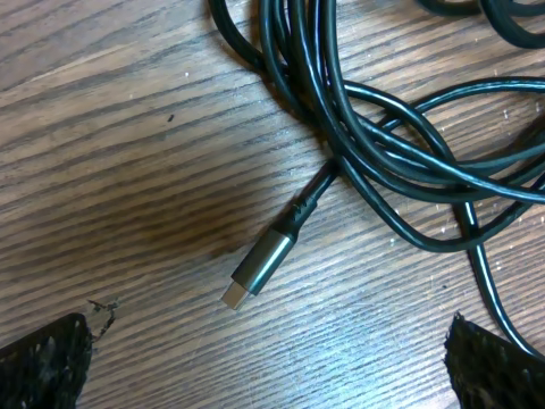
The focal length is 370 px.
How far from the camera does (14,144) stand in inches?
4.54

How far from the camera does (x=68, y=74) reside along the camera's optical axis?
0.114 metres

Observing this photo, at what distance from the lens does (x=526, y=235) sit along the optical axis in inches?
5.63

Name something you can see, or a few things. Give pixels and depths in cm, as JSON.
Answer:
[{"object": "metal plug", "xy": [262, 264], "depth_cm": 11.4}]

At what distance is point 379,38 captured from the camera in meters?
0.124

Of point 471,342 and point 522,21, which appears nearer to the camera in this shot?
point 471,342

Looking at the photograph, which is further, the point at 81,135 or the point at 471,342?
the point at 81,135

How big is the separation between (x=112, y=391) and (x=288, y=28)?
13.6cm

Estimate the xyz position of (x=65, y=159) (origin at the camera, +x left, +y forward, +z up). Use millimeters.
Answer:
(66, 118, 14)

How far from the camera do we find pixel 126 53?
0.115 m

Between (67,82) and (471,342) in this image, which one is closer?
(471,342)

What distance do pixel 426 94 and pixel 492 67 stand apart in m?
0.026

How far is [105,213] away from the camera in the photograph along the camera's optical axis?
0.122 metres

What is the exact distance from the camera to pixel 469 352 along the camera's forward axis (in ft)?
0.276

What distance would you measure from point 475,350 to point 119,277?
0.107m

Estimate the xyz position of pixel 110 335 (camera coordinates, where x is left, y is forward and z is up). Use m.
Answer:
(0.057, 0.129, -0.046)

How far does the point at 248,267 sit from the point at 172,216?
32 millimetres

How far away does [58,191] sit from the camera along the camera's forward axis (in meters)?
0.119
